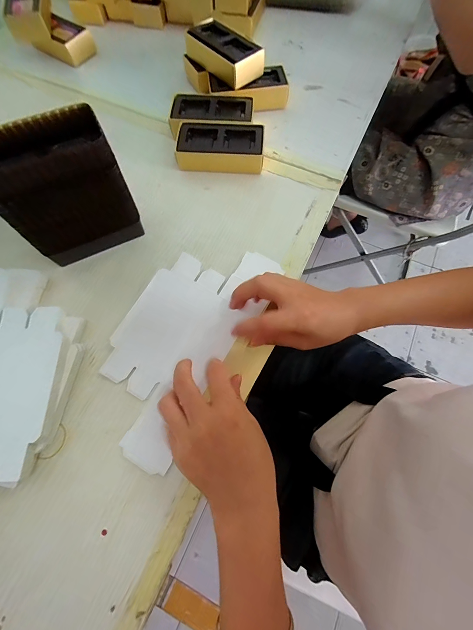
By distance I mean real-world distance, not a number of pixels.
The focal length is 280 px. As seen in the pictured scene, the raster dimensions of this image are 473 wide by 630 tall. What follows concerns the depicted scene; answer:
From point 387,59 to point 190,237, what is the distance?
18.86 inches

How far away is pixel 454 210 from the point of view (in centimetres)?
68.4

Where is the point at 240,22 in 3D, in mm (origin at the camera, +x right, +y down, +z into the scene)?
(6, -502, 471)

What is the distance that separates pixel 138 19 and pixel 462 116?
0.68 meters

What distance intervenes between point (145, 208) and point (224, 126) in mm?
152

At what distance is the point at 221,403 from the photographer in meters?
0.21

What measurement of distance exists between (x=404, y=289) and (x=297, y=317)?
0.15 meters

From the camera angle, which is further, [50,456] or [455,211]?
[455,211]

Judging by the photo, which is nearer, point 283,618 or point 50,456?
point 283,618

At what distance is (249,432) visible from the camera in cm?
21.6

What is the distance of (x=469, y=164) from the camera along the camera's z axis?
0.61 m

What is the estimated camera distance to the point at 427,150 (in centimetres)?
62.8

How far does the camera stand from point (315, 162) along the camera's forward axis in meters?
0.39

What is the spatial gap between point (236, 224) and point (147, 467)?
288mm

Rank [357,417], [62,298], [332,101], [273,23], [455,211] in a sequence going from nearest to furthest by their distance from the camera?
[62,298]
[357,417]
[332,101]
[273,23]
[455,211]

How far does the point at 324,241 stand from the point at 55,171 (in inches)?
43.92

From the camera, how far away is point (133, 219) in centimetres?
31.8

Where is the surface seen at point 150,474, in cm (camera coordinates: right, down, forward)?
(-7.9, 14.6, 25.3)

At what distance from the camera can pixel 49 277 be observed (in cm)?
32.4

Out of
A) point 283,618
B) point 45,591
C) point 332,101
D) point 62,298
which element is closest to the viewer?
point 283,618

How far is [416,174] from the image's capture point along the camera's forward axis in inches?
25.93

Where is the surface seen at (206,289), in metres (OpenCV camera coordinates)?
(-0.035, -0.029, 0.314)

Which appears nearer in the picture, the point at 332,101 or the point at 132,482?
the point at 132,482
